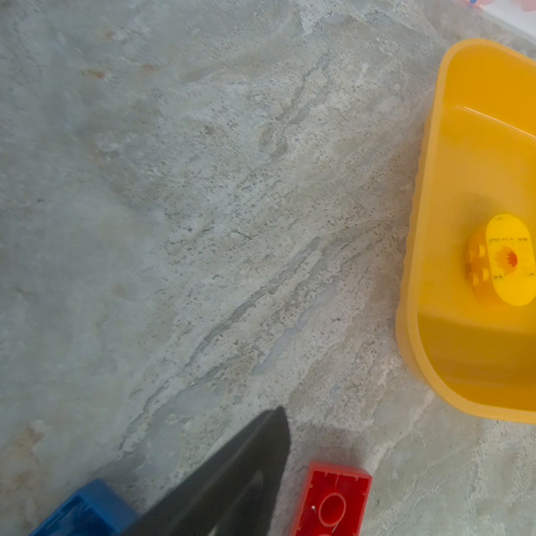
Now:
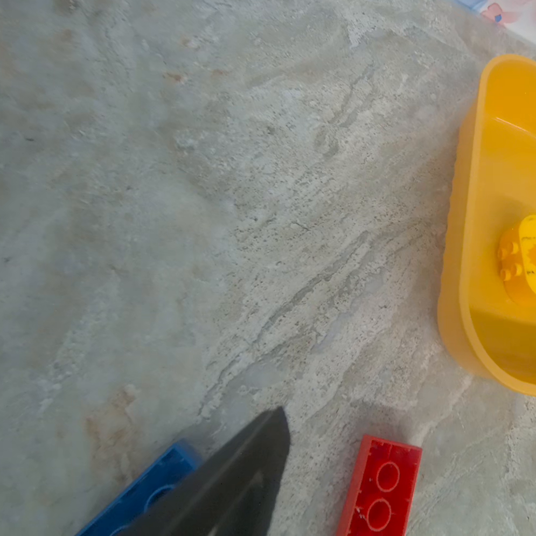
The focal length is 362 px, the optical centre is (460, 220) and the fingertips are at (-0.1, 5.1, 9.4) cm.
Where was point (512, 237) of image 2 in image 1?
[479, 239]
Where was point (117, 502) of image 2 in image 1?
out of view
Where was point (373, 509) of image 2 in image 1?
out of view
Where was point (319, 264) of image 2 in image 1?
[263, 276]
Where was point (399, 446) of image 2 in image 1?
[346, 475]
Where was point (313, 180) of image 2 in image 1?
[258, 183]
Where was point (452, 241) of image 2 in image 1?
[408, 247]
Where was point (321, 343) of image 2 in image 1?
[264, 363]
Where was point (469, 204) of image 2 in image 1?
[421, 206]
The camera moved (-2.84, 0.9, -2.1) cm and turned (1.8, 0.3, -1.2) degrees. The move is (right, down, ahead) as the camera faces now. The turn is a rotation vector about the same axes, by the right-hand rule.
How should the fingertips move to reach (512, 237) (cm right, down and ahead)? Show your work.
Match in image 1: (479, 239)
Lens distortion: small
With the camera's turn undone = (479, 239) rotated by (-1.8, -0.3, 1.2) degrees = (477, 251)
Disparity in x = 477 - 512 = -35 px
Pixels from centre = 477 - 460 = 17 px
Depth = (focal length × move right - pixels from centre × move ahead) / disparity = (362 × (-2.84) - 17 × (-2.1)) / (-35) = (-1028.08 - (-35.7)) / (-35) = -992.38 / (-35) = 28.4 cm
Right of the camera ≈ 4.0 cm
Down from the camera ≈ 1.2 cm
From the fingertips = (right, down, depth) - fingertips = (4.0, 1.2, 28.4) - (-0.1, 5.1, 9.4) = (4.1, -3.9, 19.0) cm
If I closed now, would that point be between the fingertips? no
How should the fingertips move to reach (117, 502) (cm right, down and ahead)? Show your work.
Match in image 1: out of view, so can't triangulate
Depth ≈ 15.1 cm
Right of the camera ≈ -14.4 cm
Down from the camera ≈ 11.0 cm
From the fingertips = (right, down, depth) - fingertips = (-14.4, 11.0, 15.1) - (-0.1, 5.1, 9.4) = (-14.3, 5.9, 5.7) cm
If I closed now, would that point be between the fingertips? no
